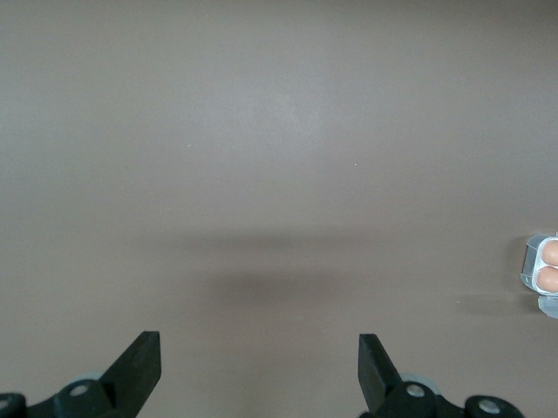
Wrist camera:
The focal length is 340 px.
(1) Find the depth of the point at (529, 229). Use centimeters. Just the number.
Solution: 58.1
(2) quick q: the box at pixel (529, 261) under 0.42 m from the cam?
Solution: no
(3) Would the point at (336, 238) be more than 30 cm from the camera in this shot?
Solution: yes
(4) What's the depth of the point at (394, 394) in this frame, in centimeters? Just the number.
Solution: 10.4
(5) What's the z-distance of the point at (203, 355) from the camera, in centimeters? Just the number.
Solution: 60.2
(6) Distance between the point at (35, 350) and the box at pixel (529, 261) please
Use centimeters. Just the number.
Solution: 87.8
